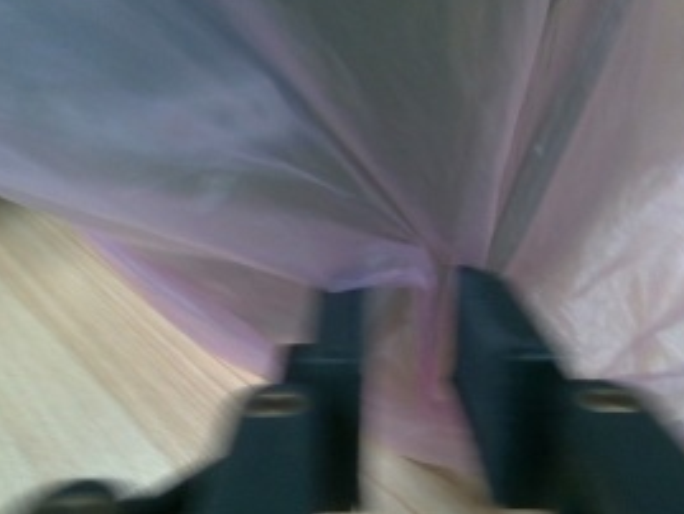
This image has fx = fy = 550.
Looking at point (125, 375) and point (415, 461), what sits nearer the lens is point (415, 461).
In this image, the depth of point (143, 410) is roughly 15.0 cm.
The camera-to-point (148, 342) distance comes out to 16.7 cm.
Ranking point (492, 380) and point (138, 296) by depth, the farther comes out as point (138, 296).
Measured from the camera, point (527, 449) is 7.3 cm away.
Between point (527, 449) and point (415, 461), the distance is 3.1 cm.
